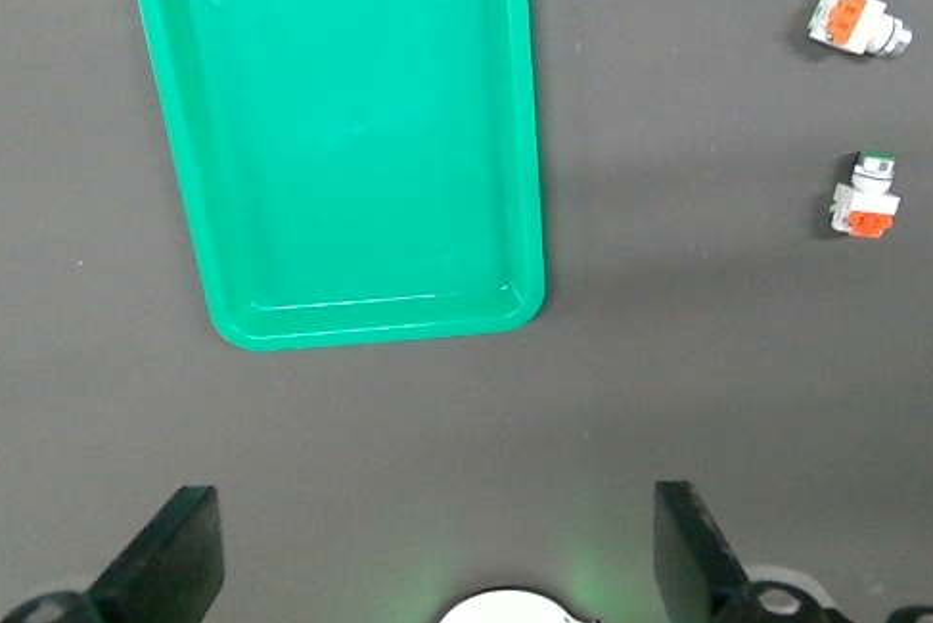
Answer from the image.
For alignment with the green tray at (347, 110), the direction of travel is left.
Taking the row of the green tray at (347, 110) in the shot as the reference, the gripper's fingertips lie below it.
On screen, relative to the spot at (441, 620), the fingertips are higher.
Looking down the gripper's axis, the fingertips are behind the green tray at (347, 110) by 404 mm.
